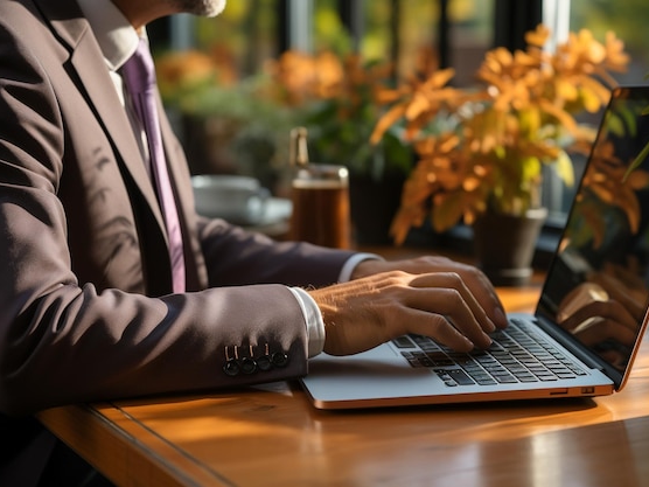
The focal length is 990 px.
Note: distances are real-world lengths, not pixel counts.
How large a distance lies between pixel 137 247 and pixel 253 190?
89 centimetres

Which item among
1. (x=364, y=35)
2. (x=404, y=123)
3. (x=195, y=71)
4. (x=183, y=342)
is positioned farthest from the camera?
(x=195, y=71)

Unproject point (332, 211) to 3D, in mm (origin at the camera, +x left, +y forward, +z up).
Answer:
(-14, 1786, 57)

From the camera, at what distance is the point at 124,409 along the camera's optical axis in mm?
992

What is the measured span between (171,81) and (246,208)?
1.86 m

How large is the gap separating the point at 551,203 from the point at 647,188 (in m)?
1.00

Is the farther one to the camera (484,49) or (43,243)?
(484,49)

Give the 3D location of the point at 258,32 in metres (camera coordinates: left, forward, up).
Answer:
(0.27, 4.03, 0.86)

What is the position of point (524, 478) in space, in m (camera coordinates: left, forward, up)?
(-0.16, 0.81, -0.19)

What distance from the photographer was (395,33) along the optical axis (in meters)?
2.75

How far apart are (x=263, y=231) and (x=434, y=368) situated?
3.87 ft

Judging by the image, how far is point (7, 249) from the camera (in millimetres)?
1018

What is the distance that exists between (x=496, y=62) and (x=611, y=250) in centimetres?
57

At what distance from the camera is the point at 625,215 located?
129 centimetres

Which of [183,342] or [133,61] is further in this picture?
[133,61]

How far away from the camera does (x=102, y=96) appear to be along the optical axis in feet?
4.24

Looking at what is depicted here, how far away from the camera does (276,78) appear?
2.88 metres

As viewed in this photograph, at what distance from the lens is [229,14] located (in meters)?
4.28

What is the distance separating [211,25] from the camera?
178 inches

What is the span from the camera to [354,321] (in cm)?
110

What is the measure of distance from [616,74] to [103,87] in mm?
1254

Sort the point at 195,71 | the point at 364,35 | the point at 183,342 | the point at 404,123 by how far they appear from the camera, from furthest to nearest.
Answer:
the point at 195,71 > the point at 364,35 > the point at 404,123 > the point at 183,342

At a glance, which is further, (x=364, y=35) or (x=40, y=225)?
(x=364, y=35)
